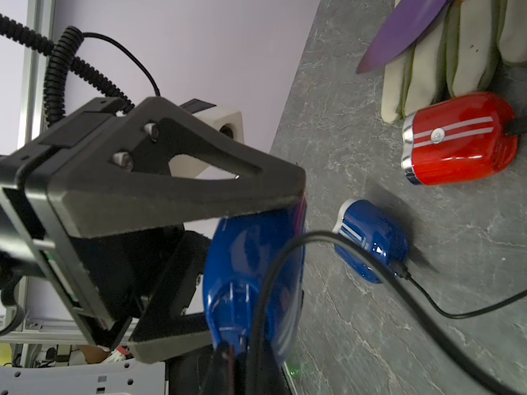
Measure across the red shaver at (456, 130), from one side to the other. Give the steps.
True size ≈ 5.3 cm
Edge pixels: (452, 99), (463, 181)
Size in pixels = √((463 − 452)² + (181 − 99)²) = 83 px
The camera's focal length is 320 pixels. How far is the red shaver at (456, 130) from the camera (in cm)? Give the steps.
Depth = focal length × true size ÷ size in pixels = 320 × 5.3 ÷ 83 = 20.4 cm
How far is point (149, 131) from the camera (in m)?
0.125
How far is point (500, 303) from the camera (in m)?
0.198
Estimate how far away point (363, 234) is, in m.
0.276
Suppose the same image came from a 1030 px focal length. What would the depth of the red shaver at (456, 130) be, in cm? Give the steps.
Depth = focal length × true size ÷ size in pixels = 1030 × 5.3 ÷ 83 = 65.8 cm
